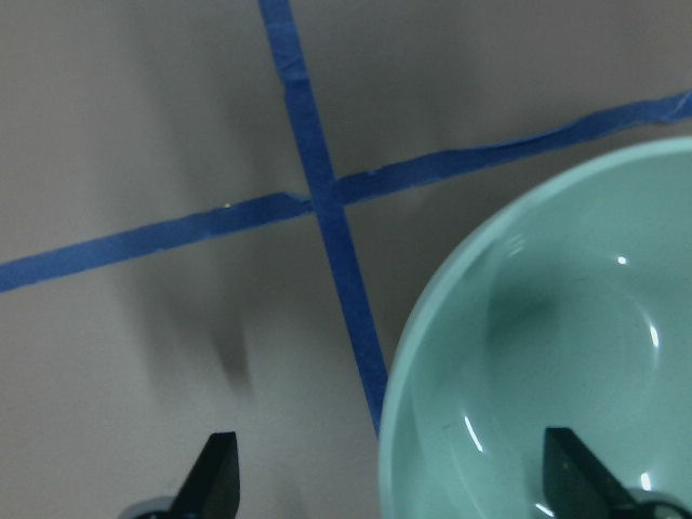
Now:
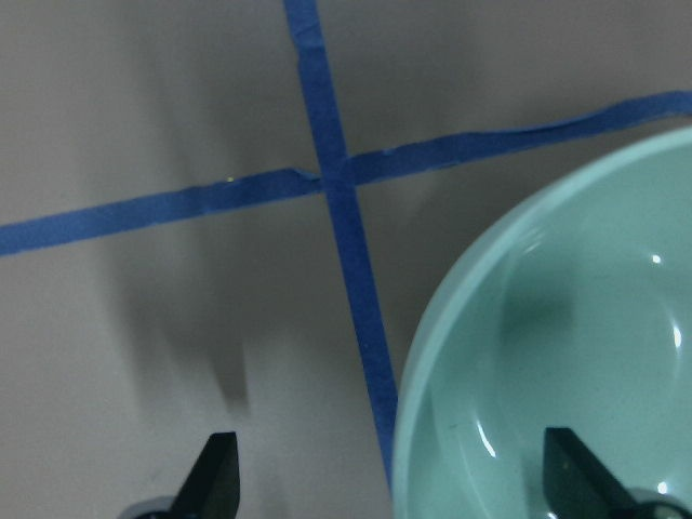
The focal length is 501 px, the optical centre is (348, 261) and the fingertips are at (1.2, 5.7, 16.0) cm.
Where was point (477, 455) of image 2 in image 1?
[469, 454]
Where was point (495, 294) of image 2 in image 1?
[480, 297]
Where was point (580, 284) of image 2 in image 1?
[562, 286]
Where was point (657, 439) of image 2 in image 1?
[643, 431]
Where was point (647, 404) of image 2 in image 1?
[631, 399]
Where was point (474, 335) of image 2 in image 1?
[460, 339]
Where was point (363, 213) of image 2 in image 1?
[352, 231]
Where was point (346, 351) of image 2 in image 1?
[343, 362]
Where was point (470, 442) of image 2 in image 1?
[462, 442]
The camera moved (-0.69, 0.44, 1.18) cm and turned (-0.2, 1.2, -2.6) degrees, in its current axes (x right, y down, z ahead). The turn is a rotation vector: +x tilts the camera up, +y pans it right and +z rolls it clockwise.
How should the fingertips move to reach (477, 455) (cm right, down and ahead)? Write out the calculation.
Match in image 1: (469, 454)
Lens distortion: small
Corrected for the turn = (469, 454) rotated by (0.2, -1.2, 2.6) degrees = (449, 456)
Disparity in x = 449 - 477 = -28 px
Pixels from centre = 449 - 348 = 101 px
Depth = (focal length * move right - pixels from centre * move ahead) / disparity = (501 * (-0.69) - 101 * 1.18) / (-28) = (-345.69 - 119.18) / (-28) = -464.87 / (-28) = 16.6 cm
Right of the camera = (x - centre x) * depth / focal length = (477 - 348) * 16.6 / 501 = 4.3 cm
Down from the camera = (y - centre y) * depth / focal length = (455 - 261) * 16.6 / 501 = 6.4 cm
Offset = (right, down, depth) - fingertips = (4.3, 6.4, 16.6) - (1.2, 5.7, 16.0) = (3.1, 0.7, 0.6) cm
Is that point where the fingertips would close? maybe
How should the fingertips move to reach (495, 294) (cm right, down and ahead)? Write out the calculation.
Match in image 1: (480, 297)
Lens distortion: small
Corrected for the turn = (480, 297) rotated by (0.2, -1.2, 2.6) degrees = (467, 301)
Disparity in x = 467 - 495 = -28 px
Pixels from centre = 467 - 348 = 119 px
Depth = (focal length * move right - pixels from centre * move ahead) / disparity = (501 * (-0.69) - 119 * 1.18) / (-28) = (-345.69 - 140.42) / (-28) = -486.11 / (-28) = 17.4 cm
Right of the camera = (x - centre x) * depth / focal length = (495 - 348) * 17.4 / 501 = 5.1 cm
Down from the camera = (y - centre y) * depth / focal length = (294 - 261) * 17.4 / 501 = 1.1 cm
Offset = (right, down, depth) - fingertips = (5.1, 1.1, 17.4) - (1.2, 5.7, 16.0) = (3.9, -4.6, 1.4) cm
Is that point where the fingertips would close? no
